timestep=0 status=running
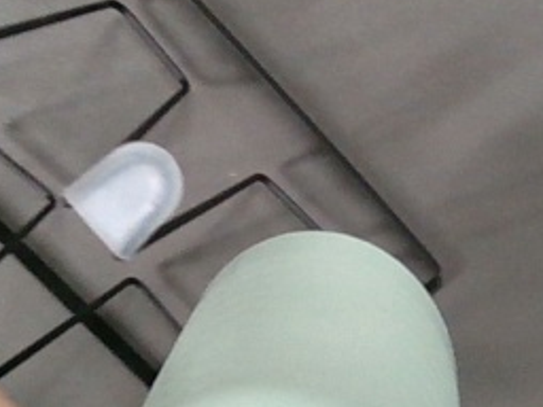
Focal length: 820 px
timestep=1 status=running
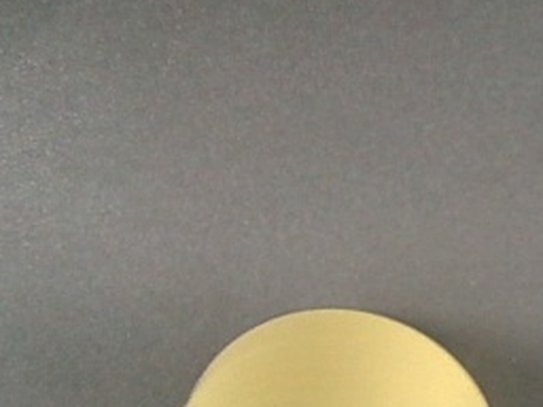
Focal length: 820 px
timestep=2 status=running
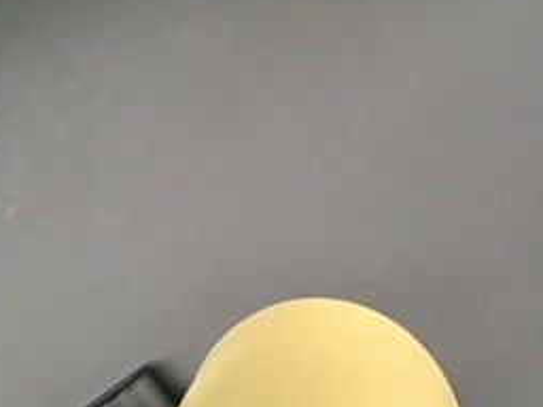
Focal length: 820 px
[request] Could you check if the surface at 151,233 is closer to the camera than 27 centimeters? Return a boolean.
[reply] False
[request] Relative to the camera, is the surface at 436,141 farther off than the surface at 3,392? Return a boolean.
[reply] False
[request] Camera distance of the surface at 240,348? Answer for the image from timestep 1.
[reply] 18.3 centimeters
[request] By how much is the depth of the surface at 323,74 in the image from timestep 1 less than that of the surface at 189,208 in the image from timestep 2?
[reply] 21.8 centimeters
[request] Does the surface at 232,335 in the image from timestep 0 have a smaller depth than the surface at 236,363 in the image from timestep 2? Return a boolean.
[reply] True
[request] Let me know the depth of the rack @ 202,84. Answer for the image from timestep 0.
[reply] 33.4 centimeters
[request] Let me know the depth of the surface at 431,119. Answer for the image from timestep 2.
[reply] 36.9 centimeters
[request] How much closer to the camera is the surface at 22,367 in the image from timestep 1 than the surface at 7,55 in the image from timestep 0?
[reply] 14.0 centimeters
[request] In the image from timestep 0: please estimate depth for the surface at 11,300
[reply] 36.9 centimeters
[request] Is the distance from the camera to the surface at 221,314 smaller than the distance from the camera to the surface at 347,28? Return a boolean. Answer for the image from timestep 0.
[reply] True
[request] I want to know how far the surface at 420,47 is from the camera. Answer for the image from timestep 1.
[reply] 17.8 centimeters
